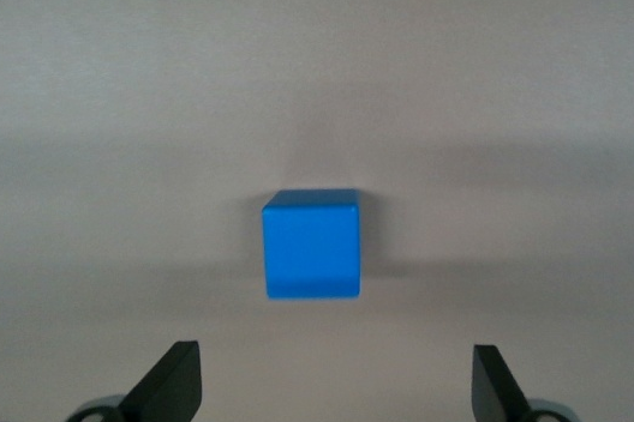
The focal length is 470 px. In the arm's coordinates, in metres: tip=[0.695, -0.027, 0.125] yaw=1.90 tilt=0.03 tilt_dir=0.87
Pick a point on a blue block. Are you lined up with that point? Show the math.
Blue block: pixel (311, 245)
Going straight down, the gripper lands at: (346, 280)
Offset right in the picture ≈ -0.018 m
Offset up in the picture ≈ 0.020 m
Picture right, in the arm's axes = (cos(yaw), sin(yaw)) = (cos(1.90), sin(1.90)) = (-0.323, 0.946)
Picture up, in the arm's axes = (-sin(yaw), cos(yaw)) = (-0.946, -0.323)
Move = offset right × picture right + offset up × picture up = -0.018 × (-0.323, 0.946) + 0.020 × (-0.946, -0.323) = (-0.013, -0.023) m
New position = tip + move = (0.695, -0.027) + (-0.013, -0.023) = (0.682, -0.050) m
Length of the move = √((-0.013)² + (-0.023)²) = 0.026 m
Lined up (within 0.02 m)? 0.026 ≥ 0.02, so no
